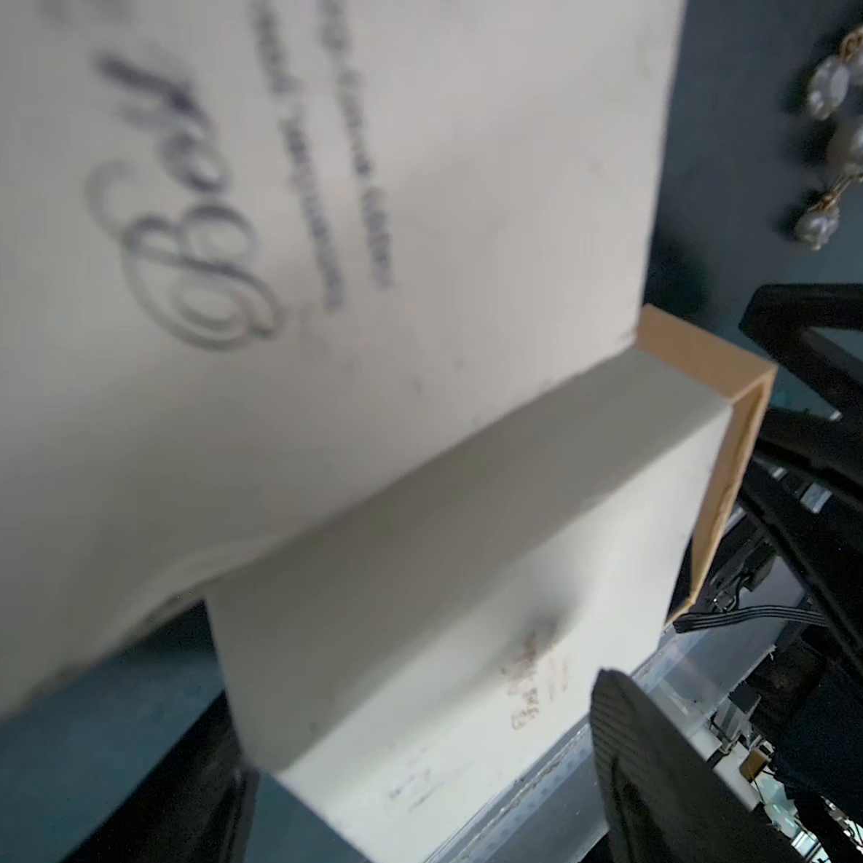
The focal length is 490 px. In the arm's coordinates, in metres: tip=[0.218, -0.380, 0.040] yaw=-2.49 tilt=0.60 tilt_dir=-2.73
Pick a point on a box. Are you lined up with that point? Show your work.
Box: pixel (738, 374)
Where the gripper would land if it went straight down: (437, 703)
Offset right in the image: about 0.064 m
Offset up in the image: about 0.051 m
Image right, in the arm's axes = (cos(yaw), sin(yaw)) = (cos(-2.49), sin(-2.49)) = (-0.795, -0.606)
Image up, in the arm's axes = (-sin(yaw), cos(yaw)) = (0.606, -0.795)
Move = offset right * image right + offset up * image up = 0.064 * (-0.795, -0.606) + 0.051 * (0.606, -0.795) = (-0.020, -0.079) m
Goal = tip + move = (0.218, -0.380) + (-0.020, -0.079) = (0.198, -0.459) m
Distance to move = sqrt((-0.020)^2 + (-0.079)^2) = 0.081 m
Lined up (within 0.02 m)? 0.081 >= 0.02, so no
